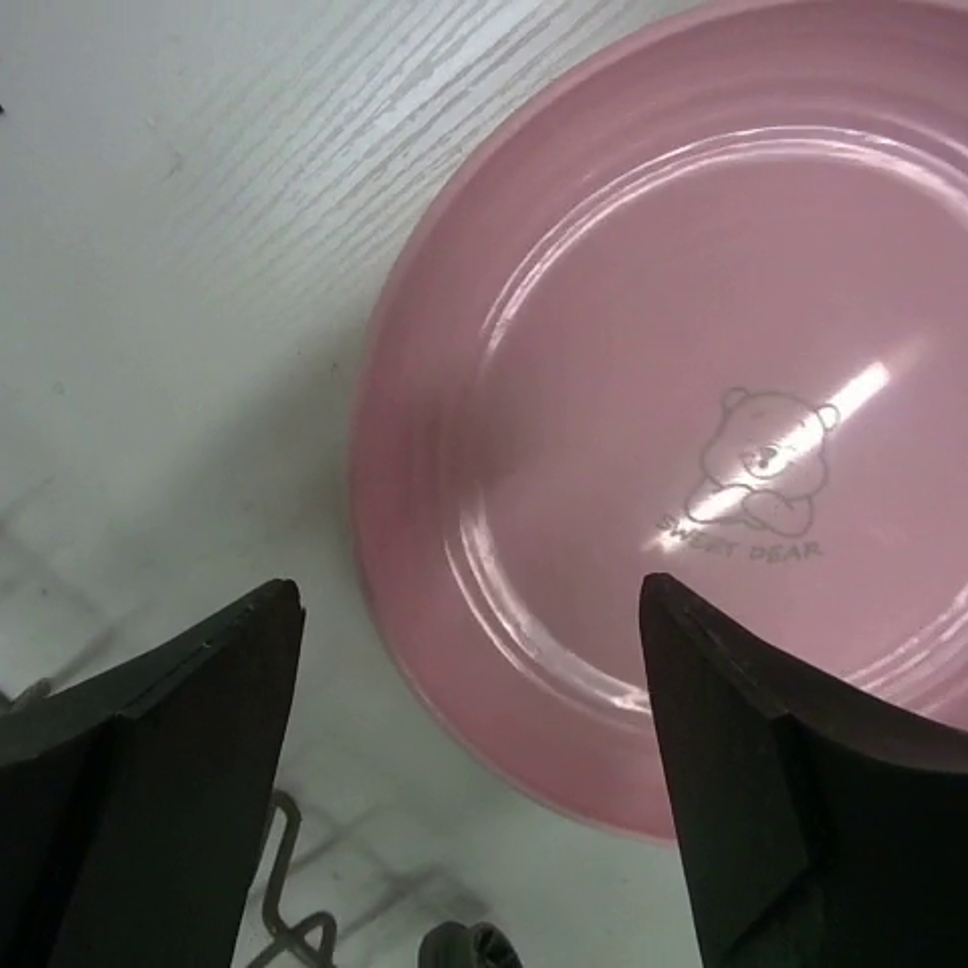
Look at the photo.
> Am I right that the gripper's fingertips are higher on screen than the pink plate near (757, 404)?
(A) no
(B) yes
A
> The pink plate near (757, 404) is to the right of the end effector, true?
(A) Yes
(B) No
A
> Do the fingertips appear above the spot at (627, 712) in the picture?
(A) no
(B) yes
B
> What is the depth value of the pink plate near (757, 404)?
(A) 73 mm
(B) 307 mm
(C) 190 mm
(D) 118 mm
C
